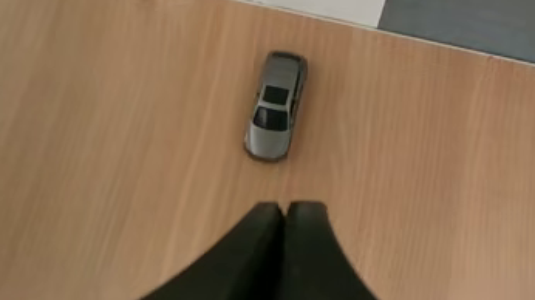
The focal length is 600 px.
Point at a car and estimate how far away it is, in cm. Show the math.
Position in the image: (285, 70)
Edge pixels: (262, 160), (289, 53)
Size in the image = sqrt((289 - 262)**2 + (160 - 53)**2) = 110 px
Real size ~ 6.4 cm
Distance = focal length * real size / size in the image = 600 * 6.4 / 110 = 34.9 cm
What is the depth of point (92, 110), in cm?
35.1
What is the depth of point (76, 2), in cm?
37.0
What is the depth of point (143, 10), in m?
0.375
